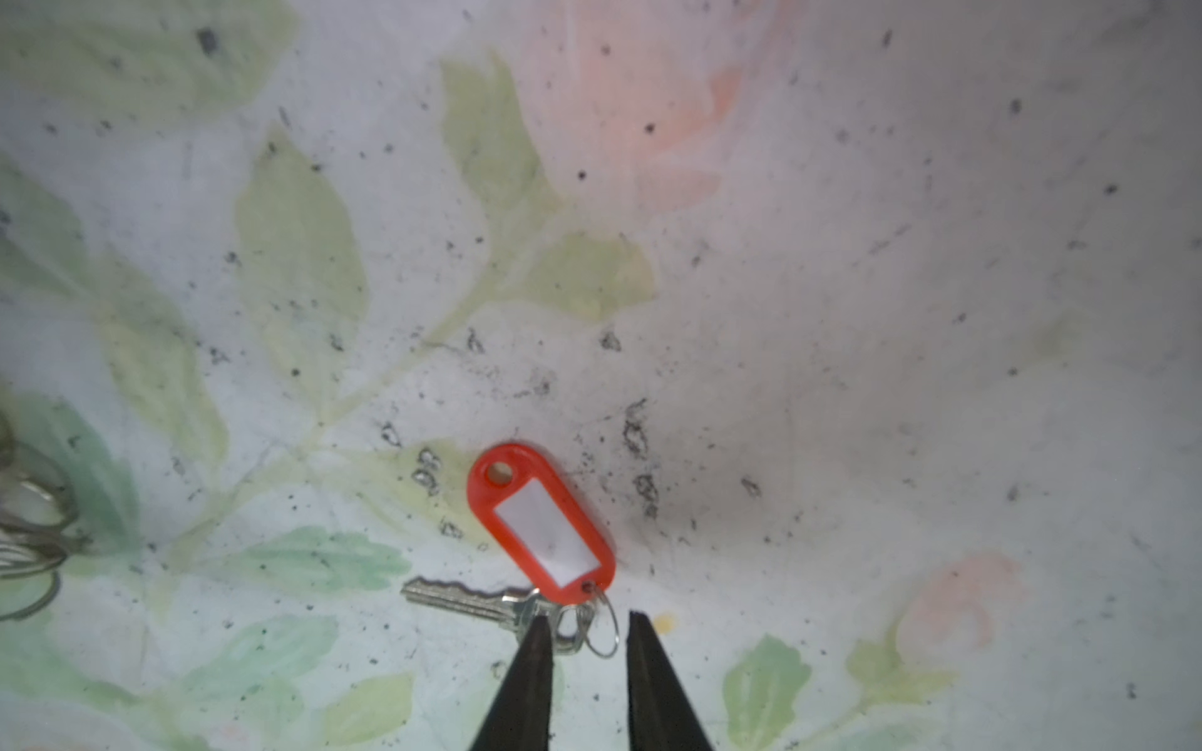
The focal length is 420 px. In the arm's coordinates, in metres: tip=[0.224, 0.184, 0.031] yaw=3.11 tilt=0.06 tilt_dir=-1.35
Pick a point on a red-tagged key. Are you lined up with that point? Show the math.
Red-tagged key: pixel (523, 504)
Spot straight below the gripper: (585, 565)
Offset right in the image ~ -0.016 m
Offset up in the image ~ 0.020 m
Image right, in the arm's axes = (cos(yaw), sin(yaw)) = (cos(3.11), sin(3.11)) = (-1.000, 0.032)
Image up, in the arm's axes = (-sin(yaw), cos(yaw)) = (-0.032, -1.000)
Move = offset right * image right + offset up * image up = -0.016 * (-1.000, 0.032) + 0.020 * (-0.032, -1.000) = (0.015, -0.021) m
Goal = tip + move = (0.224, 0.184) + (0.015, -0.021) = (0.239, 0.163) m
Length of the move = sqrt(0.015**2 + (-0.021)**2) = 0.026 m
Lined up (within 0.02 m)? 0.026 >= 0.02, so no
